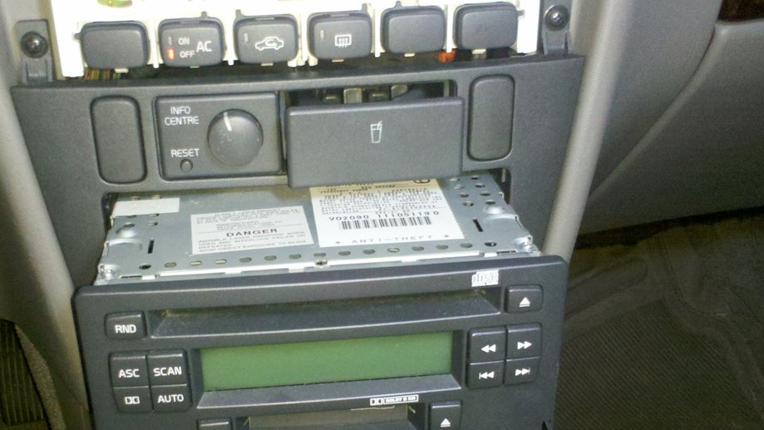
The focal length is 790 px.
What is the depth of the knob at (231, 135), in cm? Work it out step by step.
Endpoints: (235, 109), (235, 168)
Actual size ≈ 2.5 cm
Size in pixels = 168 - 109 = 59 px
Depth = focal length × actual size / size in pixels = 790 × 2.5 / 59 = 33.5 cm
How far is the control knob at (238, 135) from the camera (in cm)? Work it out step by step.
Endpoints: (235, 109), (235, 168)
Actual size ≈ 2.5 cm
Size in pixels = 168 - 109 = 59 px
Depth = focal length × actual size / size in pixels = 790 × 2.5 / 59 = 33.5 cm
